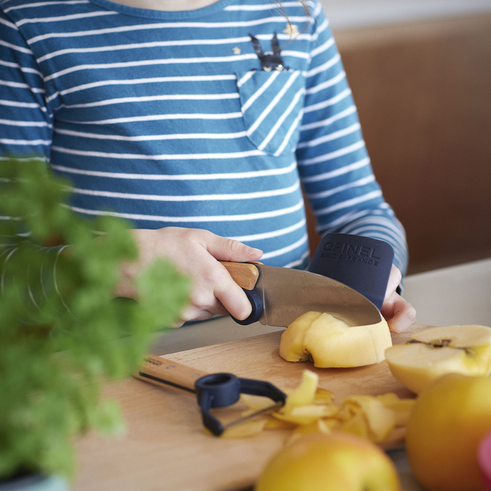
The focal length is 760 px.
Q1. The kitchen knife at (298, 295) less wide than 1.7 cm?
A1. nope

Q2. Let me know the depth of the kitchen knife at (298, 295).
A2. 53.8 cm

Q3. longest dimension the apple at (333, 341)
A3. 7.3 cm

